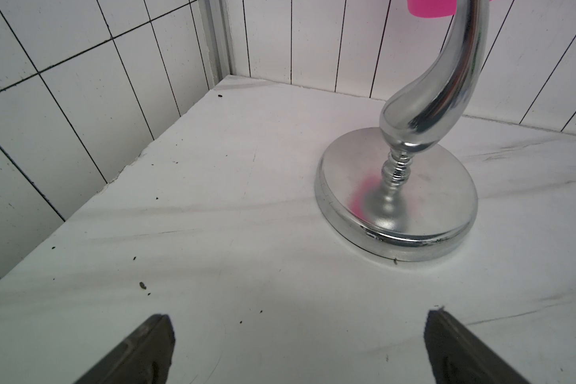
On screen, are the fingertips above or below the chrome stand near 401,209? below
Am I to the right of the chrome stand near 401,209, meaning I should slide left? no
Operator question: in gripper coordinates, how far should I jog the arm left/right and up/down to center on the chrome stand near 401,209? right: 9.2 centimetres and down: 3.7 centimetres
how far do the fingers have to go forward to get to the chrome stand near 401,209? 12.1 centimetres
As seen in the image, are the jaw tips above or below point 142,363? above
